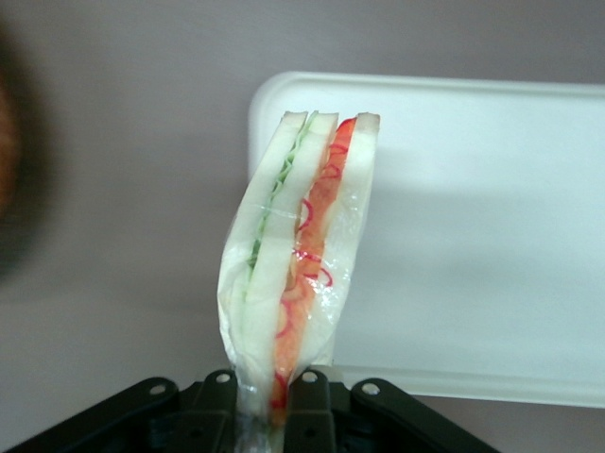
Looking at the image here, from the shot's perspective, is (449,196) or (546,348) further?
(546,348)

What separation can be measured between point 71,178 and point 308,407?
0.961 ft

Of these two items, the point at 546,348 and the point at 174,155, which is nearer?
the point at 174,155

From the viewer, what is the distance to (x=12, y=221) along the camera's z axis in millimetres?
313

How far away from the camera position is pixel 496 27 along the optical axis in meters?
0.253

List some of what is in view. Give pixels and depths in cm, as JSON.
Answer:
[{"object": "sandwich", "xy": [298, 255], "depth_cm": 12.3}]

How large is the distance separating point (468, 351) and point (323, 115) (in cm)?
26.7

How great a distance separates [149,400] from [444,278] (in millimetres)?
262

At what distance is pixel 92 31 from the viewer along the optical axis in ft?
0.876

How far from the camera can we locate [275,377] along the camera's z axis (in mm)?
113

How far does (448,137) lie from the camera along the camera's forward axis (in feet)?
0.904

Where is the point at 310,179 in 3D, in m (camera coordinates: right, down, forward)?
(0.002, -0.020, 0.141)

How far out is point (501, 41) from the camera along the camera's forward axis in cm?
25.6

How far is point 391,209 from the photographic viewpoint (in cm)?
29.4

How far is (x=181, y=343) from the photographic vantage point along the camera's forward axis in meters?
0.343

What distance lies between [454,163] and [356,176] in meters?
0.172

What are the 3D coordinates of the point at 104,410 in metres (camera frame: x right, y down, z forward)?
(-0.056, 0.050, 0.101)

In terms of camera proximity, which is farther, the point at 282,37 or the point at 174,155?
the point at 174,155
